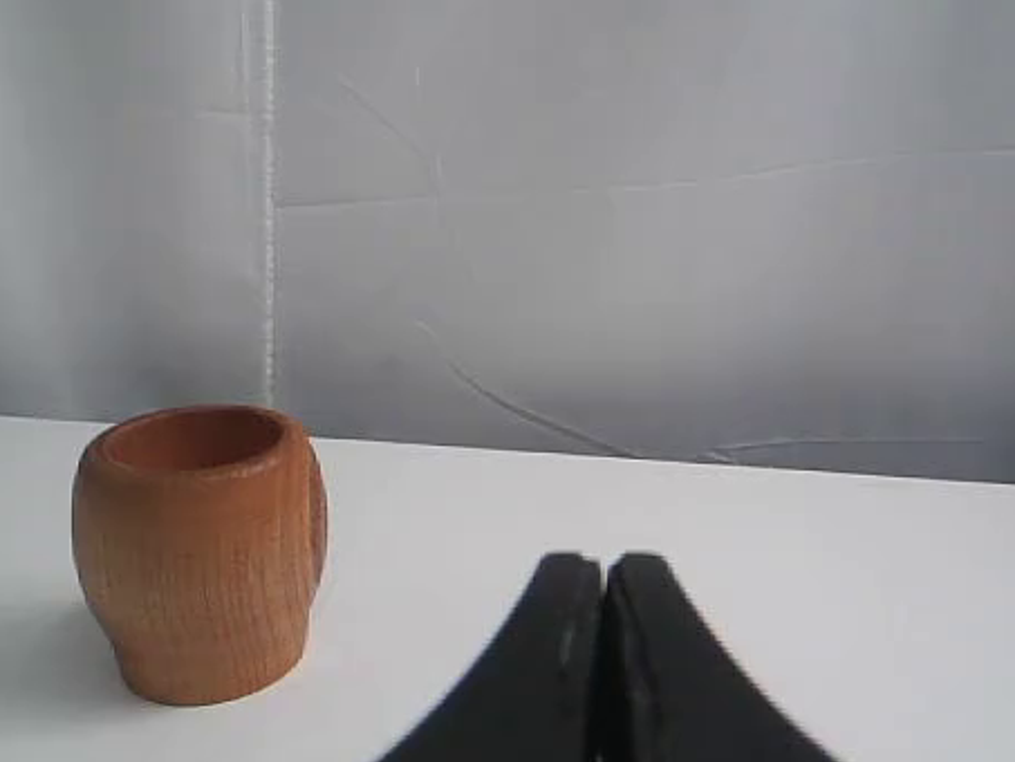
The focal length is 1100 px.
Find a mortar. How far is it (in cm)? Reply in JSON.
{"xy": [202, 550], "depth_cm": 44.9}
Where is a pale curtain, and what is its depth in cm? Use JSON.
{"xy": [722, 158], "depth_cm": 76.8}
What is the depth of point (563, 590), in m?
0.105
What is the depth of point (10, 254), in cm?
82.8
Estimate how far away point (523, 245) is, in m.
0.809
